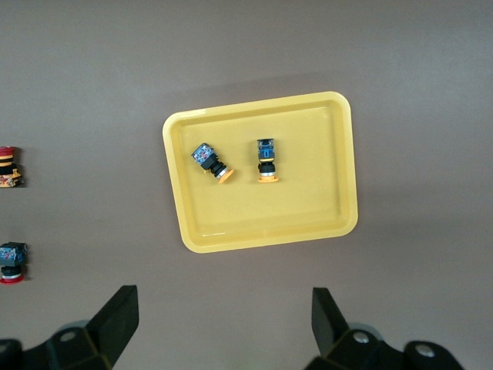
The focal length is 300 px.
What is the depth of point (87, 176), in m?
0.575
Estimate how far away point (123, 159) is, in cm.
56.8
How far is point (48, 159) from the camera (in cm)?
57.1
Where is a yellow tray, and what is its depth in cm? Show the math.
Pixel: (242, 212)
Edges: (172, 185), (353, 161)
Apparent size = √((353 - 172)² + (185 - 161)²) = 183 px
Actual size ≈ 33.2 cm
Distance = focal length × actual size / apparent size = 300 × 33.2 / 183 = 54.4 cm
